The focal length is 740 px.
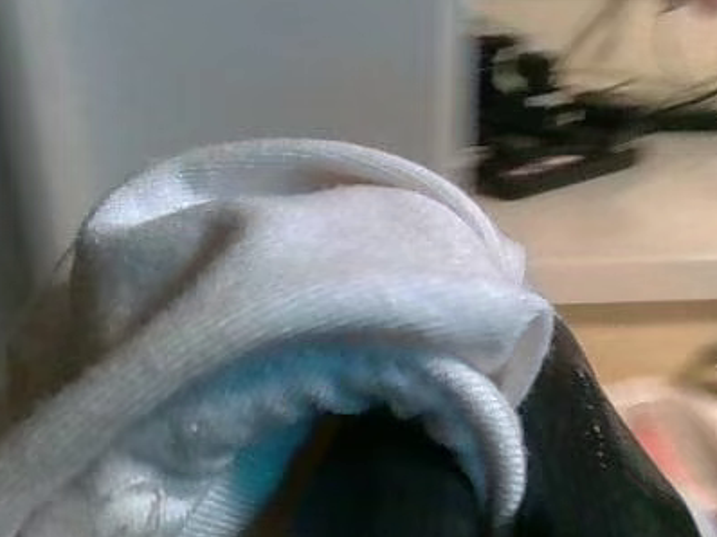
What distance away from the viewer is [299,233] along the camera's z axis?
0.067 meters

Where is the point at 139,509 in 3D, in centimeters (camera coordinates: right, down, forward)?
(-2.0, 2.2, 6.7)

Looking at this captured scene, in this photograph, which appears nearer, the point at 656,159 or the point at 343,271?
the point at 343,271

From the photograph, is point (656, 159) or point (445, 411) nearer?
point (445, 411)

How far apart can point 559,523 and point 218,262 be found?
36 mm

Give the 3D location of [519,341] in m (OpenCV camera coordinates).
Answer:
(0.014, 0.007, 0.065)

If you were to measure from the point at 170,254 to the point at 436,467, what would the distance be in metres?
0.033

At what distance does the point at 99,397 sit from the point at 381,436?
24mm

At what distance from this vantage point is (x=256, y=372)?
61mm

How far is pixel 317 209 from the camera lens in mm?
71

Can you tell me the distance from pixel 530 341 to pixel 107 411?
0.123ft

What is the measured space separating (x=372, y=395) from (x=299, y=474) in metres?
0.012

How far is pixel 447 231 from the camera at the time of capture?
0.230 ft

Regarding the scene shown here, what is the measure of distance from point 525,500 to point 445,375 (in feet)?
0.041

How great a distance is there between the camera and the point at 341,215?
2.76 inches

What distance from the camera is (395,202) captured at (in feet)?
0.241

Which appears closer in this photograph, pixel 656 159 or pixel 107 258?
pixel 107 258

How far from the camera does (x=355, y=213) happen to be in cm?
7.1

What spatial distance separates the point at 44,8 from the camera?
190mm

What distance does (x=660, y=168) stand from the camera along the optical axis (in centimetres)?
78.1

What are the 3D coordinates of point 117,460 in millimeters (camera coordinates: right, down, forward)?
(-21, 17, 66)
